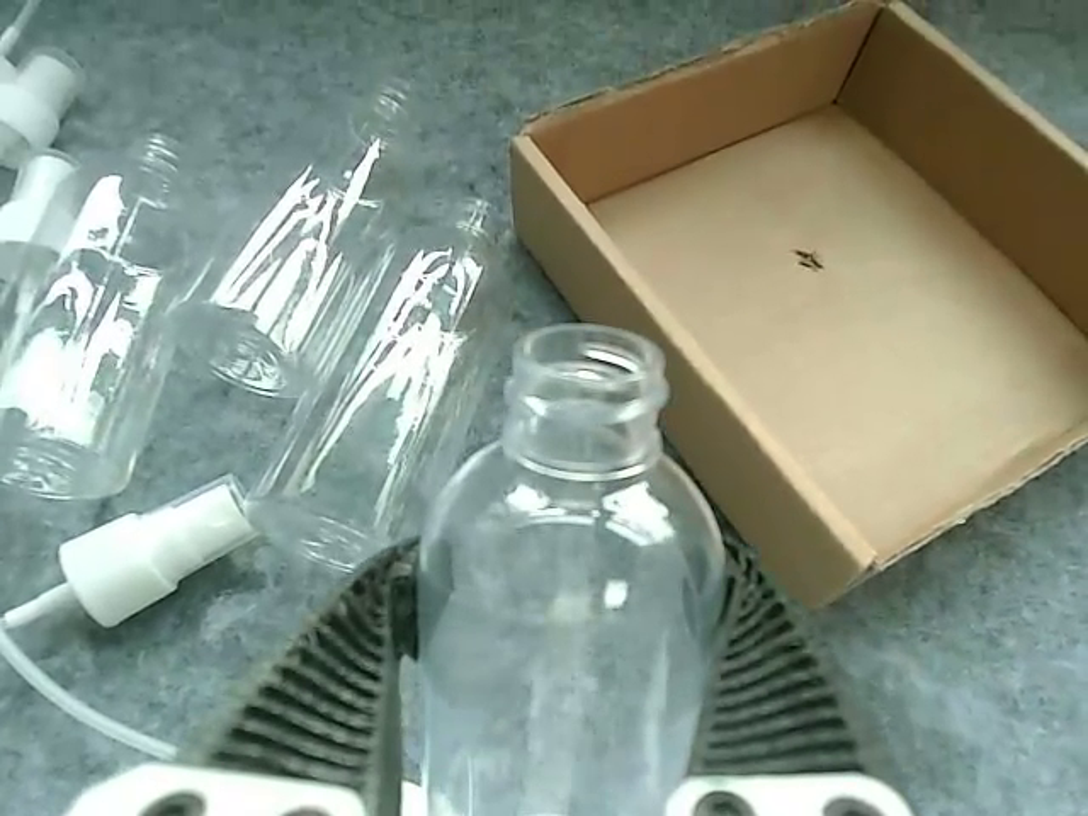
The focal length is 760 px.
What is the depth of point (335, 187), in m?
0.263
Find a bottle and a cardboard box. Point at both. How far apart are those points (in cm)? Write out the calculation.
Bottle: at (572, 556), depth ≈ 10.5 cm
Cardboard box: at (837, 220), depth ≈ 27.1 cm
Difference in the image plane ≈ 12.9 cm
Depth difference = 27.1 - 10.5 = 16.6 cm
Total distance = √(difference in the image plane² + depth difference²) = √(12.9² + 16.6²) = 21.0 cm
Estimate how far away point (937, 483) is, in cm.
22.3
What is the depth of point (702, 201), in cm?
27.2
